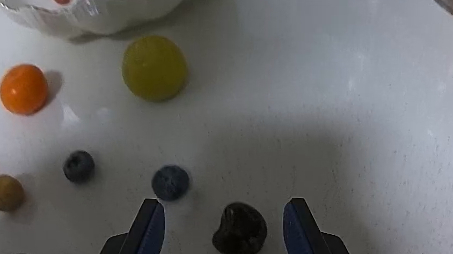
The breadth of the yellow-green fruit at (154, 70) is about 4.7 cm.
The distance between the lens and the blueberry at (169, 184) is 18.9 cm.
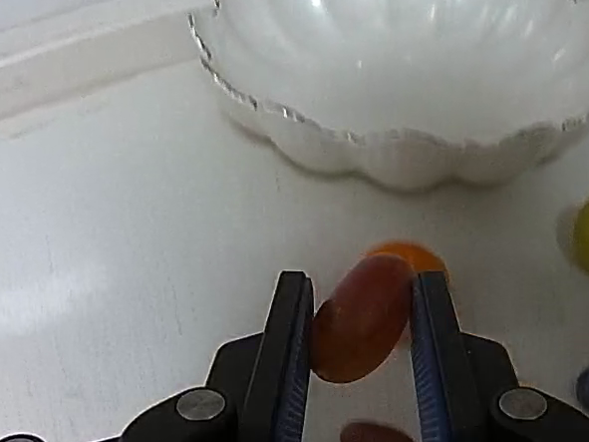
The breadth of the red-orange oval fruit at (358, 326) is about 1.5 cm.
The distance between the lens and the bowl at (414, 65) is 45.7 cm.
